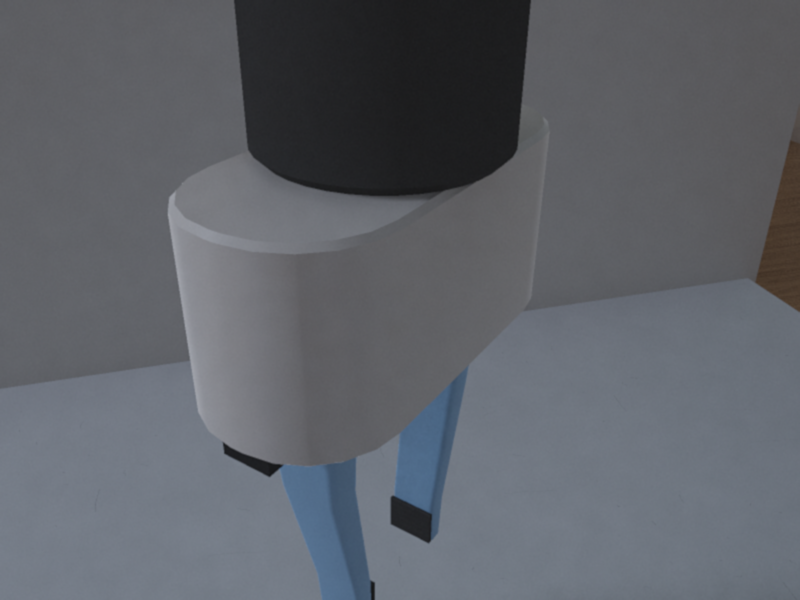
**Answer this for the image: pixel (466, 517) closer to the camera than pixel (296, 43)? Return JSON.**
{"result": false}

**distance from camera to pixel (783, 501)? Measure in inches. Return JSON.**
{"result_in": 23.1}

**What's the z-distance of pixel (510, 134) from the camera? Measure in inches. Return JSON.**
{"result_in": 7.3}

**In terms of distance from the camera, does pixel (561, 247) exceed pixel (428, 410)? Return JSON.**
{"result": true}

**What distance is pixel (463, 286) from the camera at? Measure in inches. Return JSON.**
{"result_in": 8.0}

**What is the direct line distance between pixel (428, 410) and pixel (466, 517)? Measure in inches. Return JSON.**
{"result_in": 12.7}

**Could you tell me how far apart pixel (561, 247) and pixel (296, 43) really are? Measure in inches. Return JSON.**
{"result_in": 27.0}

